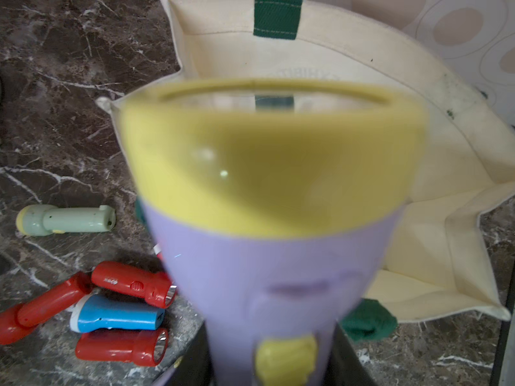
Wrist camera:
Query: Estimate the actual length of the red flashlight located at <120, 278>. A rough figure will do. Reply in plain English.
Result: Best guess, 5 inches.
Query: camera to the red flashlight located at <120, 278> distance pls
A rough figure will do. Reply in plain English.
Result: Maybe 13 inches.
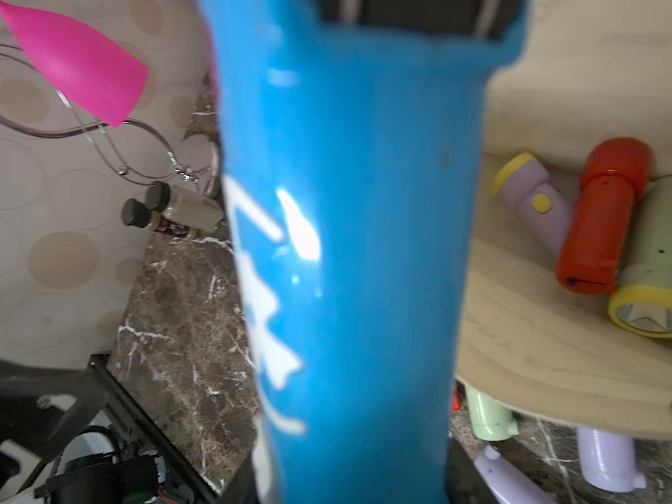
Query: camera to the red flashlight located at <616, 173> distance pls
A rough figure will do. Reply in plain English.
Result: Maybe 10 inches.
